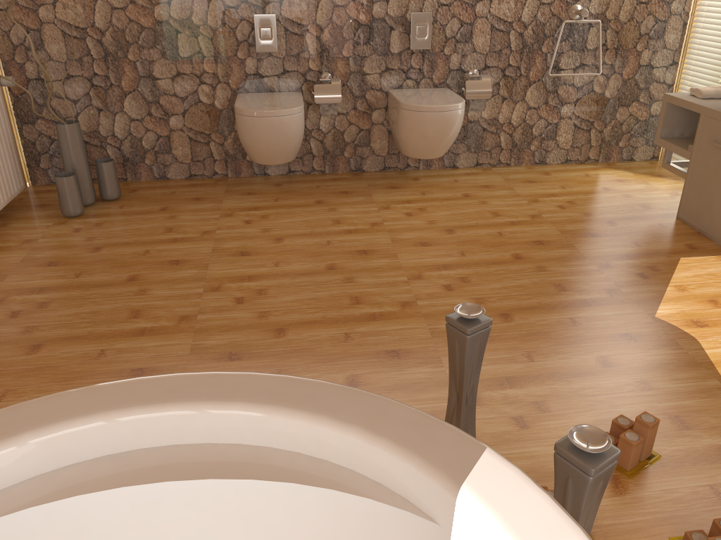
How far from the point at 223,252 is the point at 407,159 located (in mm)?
1528

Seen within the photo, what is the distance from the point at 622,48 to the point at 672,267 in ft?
5.67

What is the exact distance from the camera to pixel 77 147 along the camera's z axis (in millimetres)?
3245

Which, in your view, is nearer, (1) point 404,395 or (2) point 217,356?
(1) point 404,395

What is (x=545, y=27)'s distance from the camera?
12.0 ft

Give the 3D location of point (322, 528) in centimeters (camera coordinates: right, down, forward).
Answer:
(-5, 33, 79)

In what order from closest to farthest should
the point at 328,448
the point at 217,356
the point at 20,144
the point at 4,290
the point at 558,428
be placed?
1. the point at 328,448
2. the point at 558,428
3. the point at 217,356
4. the point at 4,290
5. the point at 20,144

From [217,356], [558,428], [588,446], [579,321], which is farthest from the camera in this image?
[579,321]

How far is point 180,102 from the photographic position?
11.8 feet

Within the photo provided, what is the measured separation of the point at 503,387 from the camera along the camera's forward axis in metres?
1.93

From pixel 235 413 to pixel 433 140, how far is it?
9.34ft

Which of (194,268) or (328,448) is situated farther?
(194,268)

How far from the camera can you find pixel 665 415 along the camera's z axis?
1808 millimetres

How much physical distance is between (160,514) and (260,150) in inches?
108

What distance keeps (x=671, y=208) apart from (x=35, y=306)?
3.09 metres

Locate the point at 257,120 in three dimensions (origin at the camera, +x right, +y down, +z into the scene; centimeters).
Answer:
(-53, -77, 320)

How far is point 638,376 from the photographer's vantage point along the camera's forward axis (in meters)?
1.98

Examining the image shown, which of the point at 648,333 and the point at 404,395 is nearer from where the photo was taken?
the point at 404,395

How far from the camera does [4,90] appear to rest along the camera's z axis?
3.45 meters

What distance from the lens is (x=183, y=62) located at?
350cm

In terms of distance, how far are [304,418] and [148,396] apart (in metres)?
0.20

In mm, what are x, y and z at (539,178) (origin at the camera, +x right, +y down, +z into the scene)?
(1095, -561, 3815)

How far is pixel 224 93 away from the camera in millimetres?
3600
